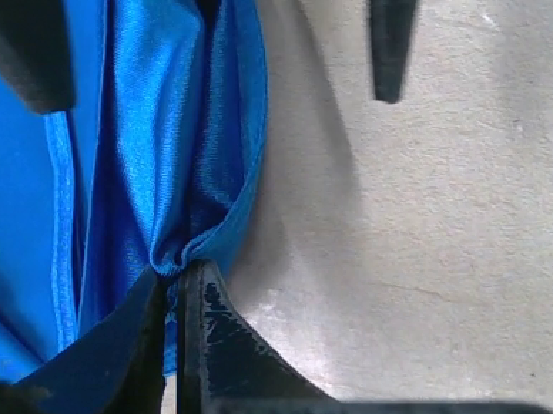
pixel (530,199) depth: 6.4 in.
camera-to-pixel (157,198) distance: 6.4 in.
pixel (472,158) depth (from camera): 6.5 in.
